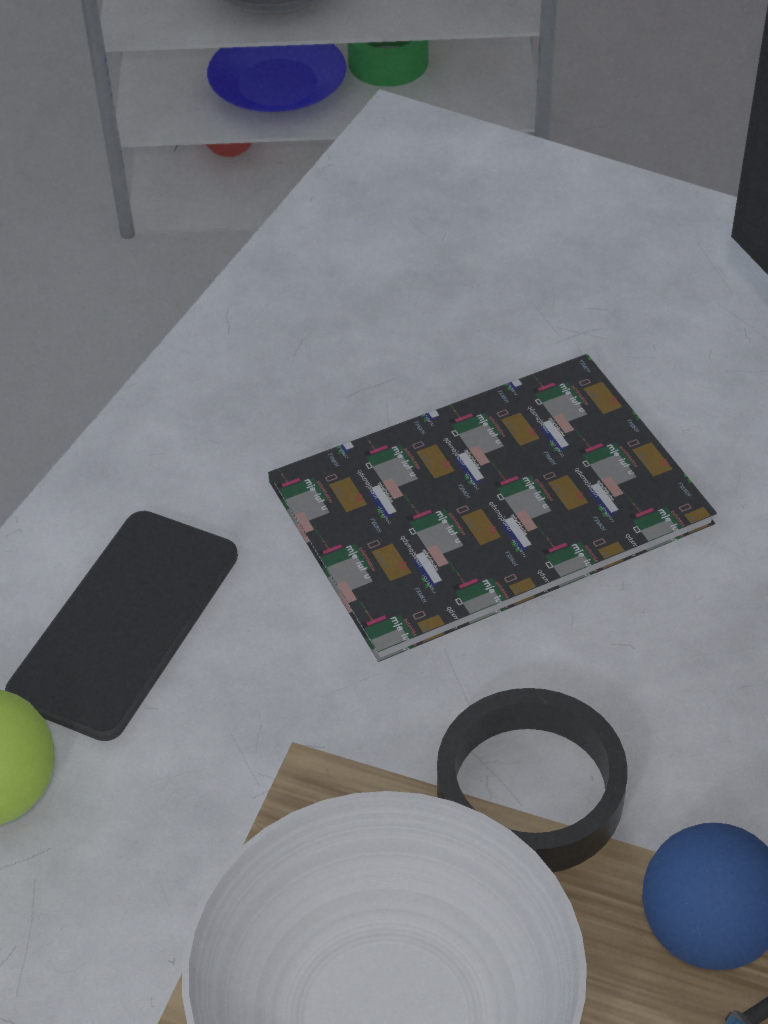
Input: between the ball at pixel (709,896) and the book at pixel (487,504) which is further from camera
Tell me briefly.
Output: The book is the more distant one.
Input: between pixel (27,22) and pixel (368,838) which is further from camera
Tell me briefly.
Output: Pixel (27,22) is the more distant one.
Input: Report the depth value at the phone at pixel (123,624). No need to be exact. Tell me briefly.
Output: Close to 0.98 meters.
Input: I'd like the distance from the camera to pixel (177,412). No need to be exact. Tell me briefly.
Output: Roughly 1.10 meters.
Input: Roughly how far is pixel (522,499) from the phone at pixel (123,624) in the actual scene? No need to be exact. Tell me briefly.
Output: Approximately 0.23 meters.
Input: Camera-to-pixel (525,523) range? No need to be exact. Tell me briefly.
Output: Around 1.02 meters.
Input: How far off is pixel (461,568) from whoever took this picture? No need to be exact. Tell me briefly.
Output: 1.00 meters from the camera.
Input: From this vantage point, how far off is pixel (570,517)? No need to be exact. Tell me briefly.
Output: Close to 1.03 meters.
